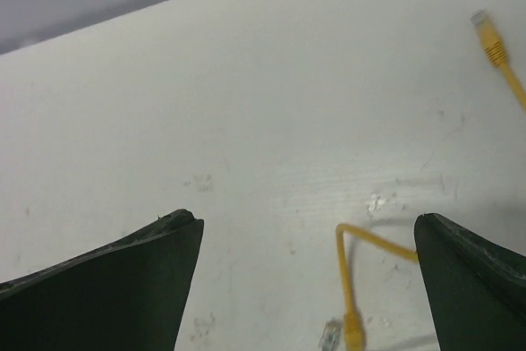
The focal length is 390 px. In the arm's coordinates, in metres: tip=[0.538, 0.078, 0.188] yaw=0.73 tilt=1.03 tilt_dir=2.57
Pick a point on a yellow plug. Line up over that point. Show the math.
Yellow plug: pixel (352, 320)
Where the gripper would land: (398, 211)
Offset right in the image ≈ -0.039 m
Offset up in the image ≈ -0.089 m
Image right, in the arm's axes = (cos(yaw), sin(yaw)) = (cos(0.73), sin(0.73)) = (0.745, 0.667)
Image up, in the arm's axes = (-sin(yaw), cos(yaw)) = (-0.667, 0.745)
Move = offset right * image right + offset up * image up = -0.039 * (0.745, 0.667) + (-0.089) * (-0.667, 0.745) = (0.030, -0.092) m
Goal = tip + move = (0.538, 0.078) + (0.030, -0.092) = (0.568, -0.014) m
Distance to move = sqrt(0.030^2 + (-0.092)^2) = 0.097 m
Lined up to begin with (within 0.02 m)? 0.097 >= 0.02, so no
